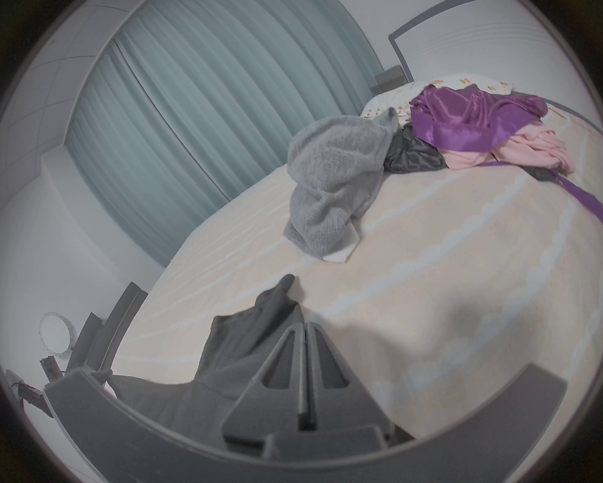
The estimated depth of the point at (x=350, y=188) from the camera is 19 centimeters.
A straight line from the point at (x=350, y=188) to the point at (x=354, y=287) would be 12 centimeters long.
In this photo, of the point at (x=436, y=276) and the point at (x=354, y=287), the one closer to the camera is the point at (x=436, y=276).
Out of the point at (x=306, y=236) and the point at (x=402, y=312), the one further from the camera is the point at (x=306, y=236).
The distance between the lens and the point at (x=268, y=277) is 22 centimeters.
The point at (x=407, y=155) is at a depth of 21 centimeters.
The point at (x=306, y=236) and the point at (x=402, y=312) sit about 11 centimeters from each other.
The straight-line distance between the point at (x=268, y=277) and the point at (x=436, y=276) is 19 centimeters.
